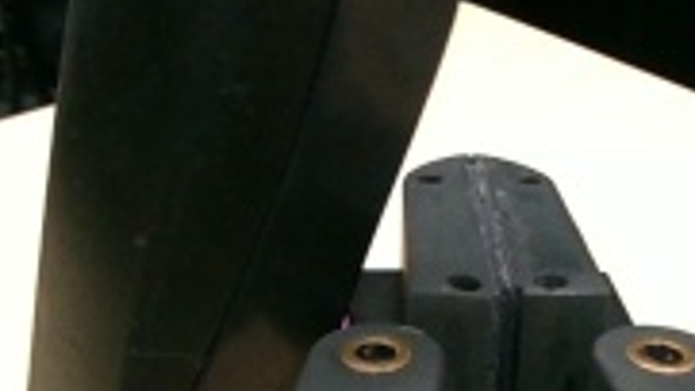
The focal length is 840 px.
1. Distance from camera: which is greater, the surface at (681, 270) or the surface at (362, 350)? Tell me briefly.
My answer is the surface at (681, 270).
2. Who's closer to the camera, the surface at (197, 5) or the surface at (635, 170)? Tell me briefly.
It's the surface at (197, 5).
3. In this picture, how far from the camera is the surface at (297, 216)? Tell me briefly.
3.3 in, roughly.
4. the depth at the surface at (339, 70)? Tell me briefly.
Somewhere near 3.1 in.
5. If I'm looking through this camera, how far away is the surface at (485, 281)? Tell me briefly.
About 3.3 in from the camera.
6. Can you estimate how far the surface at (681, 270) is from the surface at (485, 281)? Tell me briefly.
Straight line: 13.6 in.
